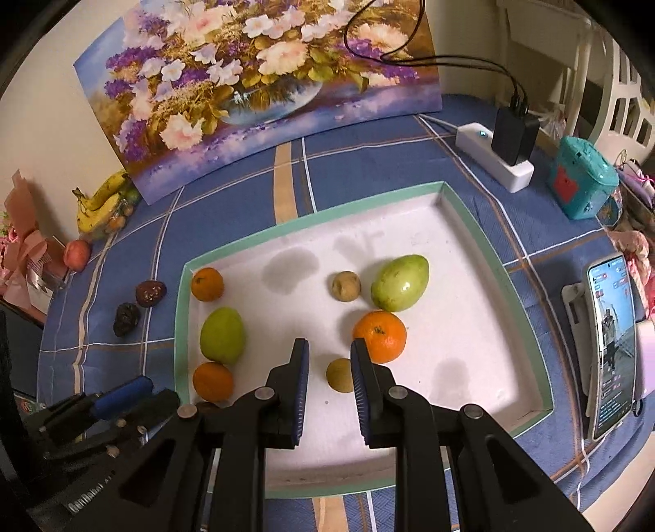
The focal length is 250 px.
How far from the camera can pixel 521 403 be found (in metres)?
0.14

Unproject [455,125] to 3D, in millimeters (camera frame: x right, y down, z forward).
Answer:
(205, -247, 304)

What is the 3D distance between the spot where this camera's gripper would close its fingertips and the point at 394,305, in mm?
69

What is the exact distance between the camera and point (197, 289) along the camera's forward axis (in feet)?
0.75

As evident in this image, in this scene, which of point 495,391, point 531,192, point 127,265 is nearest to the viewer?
point 495,391

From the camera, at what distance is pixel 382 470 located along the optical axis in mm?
144

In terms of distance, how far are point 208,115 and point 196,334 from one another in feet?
1.09

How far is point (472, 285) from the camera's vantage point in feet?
0.63

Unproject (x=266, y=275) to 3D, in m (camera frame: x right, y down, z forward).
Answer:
(-0.059, -0.005, 0.245)

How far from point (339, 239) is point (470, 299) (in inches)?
5.36

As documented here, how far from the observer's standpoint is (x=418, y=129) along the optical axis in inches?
12.34

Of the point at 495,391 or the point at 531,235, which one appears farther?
the point at 531,235

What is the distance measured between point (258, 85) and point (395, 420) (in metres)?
0.42

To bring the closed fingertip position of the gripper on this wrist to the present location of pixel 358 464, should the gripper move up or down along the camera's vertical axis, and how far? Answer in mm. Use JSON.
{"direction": "down", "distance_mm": 100}

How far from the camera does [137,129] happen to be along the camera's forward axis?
0.933ft

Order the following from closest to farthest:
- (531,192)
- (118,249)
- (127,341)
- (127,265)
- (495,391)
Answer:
(495,391) < (531,192) < (127,341) < (127,265) < (118,249)

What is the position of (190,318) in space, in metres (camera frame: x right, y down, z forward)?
(-0.140, 0.038, 0.230)

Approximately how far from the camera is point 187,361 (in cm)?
20.5

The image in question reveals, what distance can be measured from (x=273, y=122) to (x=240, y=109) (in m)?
0.06

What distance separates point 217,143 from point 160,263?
0.709 ft

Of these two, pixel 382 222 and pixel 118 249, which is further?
pixel 118 249

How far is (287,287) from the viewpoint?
0.765ft

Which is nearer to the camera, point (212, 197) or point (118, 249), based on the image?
point (212, 197)

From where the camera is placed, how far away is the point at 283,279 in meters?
0.24

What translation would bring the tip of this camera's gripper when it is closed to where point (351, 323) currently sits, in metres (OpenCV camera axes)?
(0.020, -0.002, 0.074)

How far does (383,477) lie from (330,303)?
0.15 m

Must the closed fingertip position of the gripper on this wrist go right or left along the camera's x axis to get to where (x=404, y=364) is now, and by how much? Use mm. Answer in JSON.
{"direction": "right", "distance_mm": 58}
